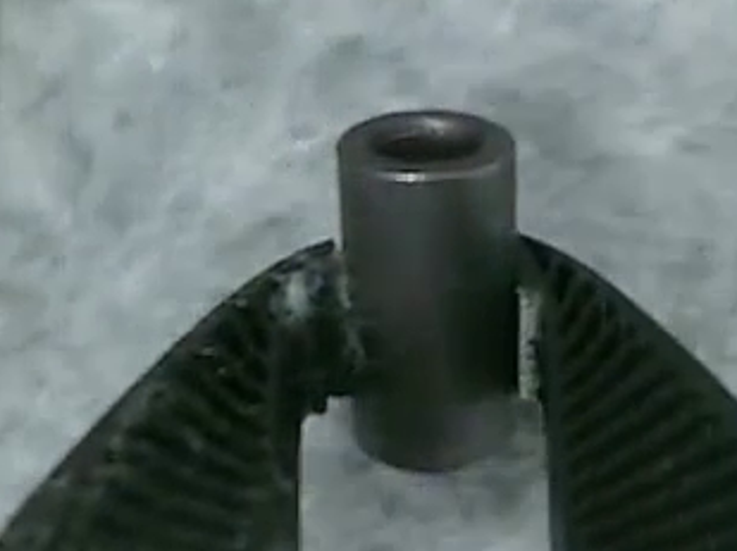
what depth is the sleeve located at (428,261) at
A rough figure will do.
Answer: It's 11 centimeters away.
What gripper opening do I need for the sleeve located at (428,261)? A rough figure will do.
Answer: The sleeve located at (428,261): about 2 centimeters.
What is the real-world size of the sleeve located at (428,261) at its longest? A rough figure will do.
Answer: I'd say 4 centimeters.
